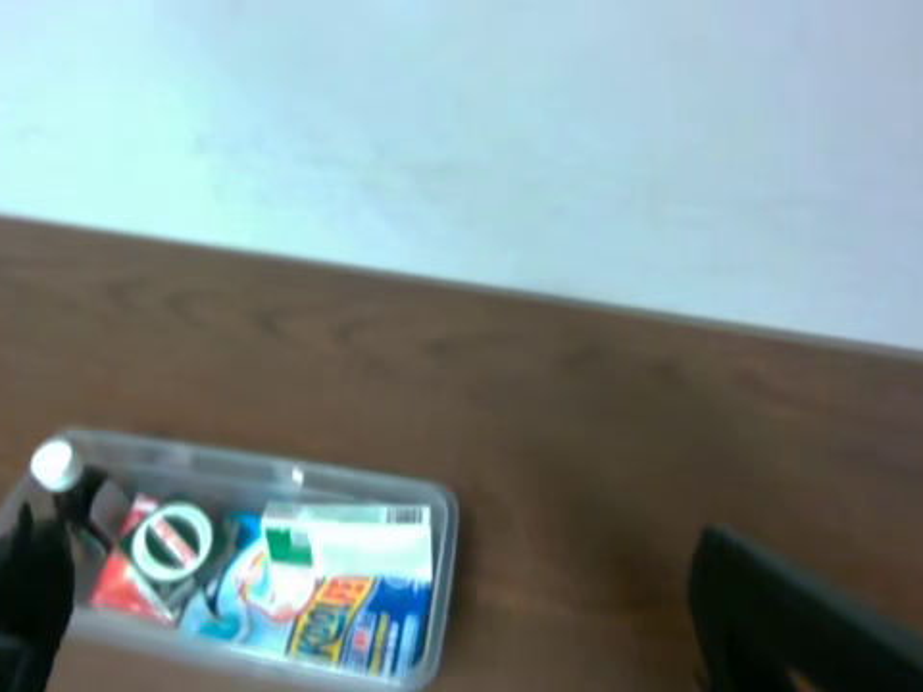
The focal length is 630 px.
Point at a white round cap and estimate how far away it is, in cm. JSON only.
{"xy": [58, 469], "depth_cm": 43.2}
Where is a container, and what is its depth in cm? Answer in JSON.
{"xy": [227, 479], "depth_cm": 46.8}
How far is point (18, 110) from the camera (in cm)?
71.6
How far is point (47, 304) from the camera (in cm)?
72.7
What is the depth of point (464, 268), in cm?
68.8
